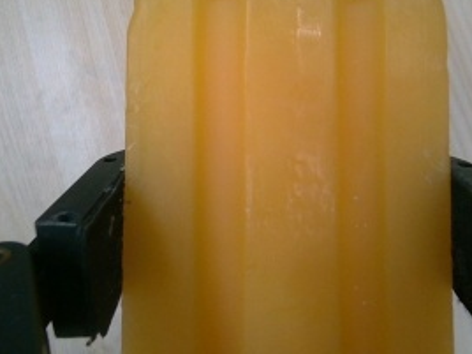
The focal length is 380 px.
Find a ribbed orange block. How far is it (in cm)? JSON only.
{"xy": [289, 169], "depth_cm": 7.3}
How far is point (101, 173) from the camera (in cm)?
8.2
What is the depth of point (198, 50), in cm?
7.6
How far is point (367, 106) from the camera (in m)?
0.08
